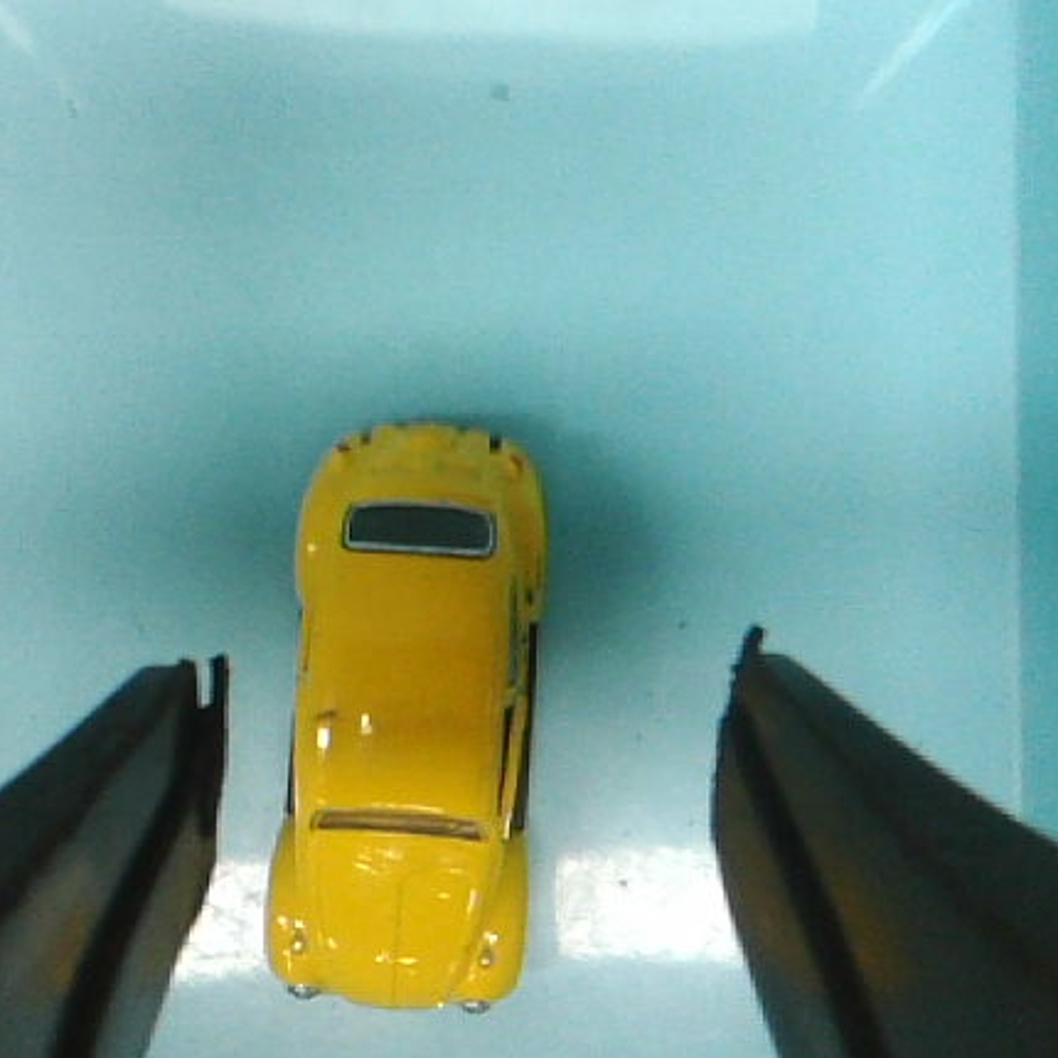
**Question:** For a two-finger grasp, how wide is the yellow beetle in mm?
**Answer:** I'd estimate 42 millimetres.

